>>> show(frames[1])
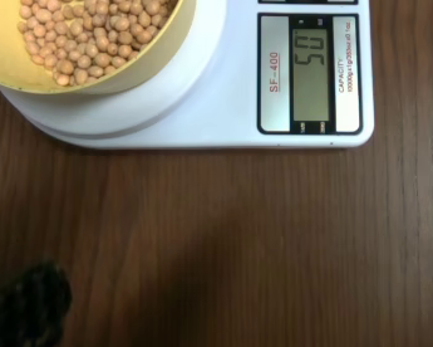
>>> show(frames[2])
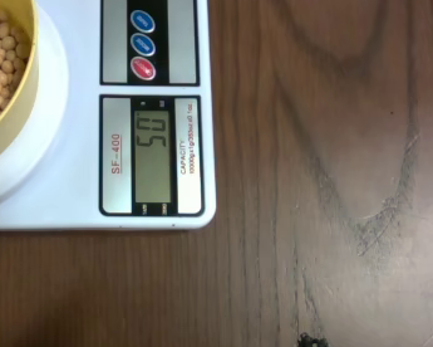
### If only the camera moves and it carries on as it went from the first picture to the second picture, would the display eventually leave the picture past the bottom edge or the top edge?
The bottom edge.

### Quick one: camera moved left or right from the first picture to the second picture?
Right.

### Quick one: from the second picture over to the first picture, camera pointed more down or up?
Down.

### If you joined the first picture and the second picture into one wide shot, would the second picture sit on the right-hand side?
Yes.

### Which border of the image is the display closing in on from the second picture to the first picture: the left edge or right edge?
Right edge.

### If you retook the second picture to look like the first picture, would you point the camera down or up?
Down.

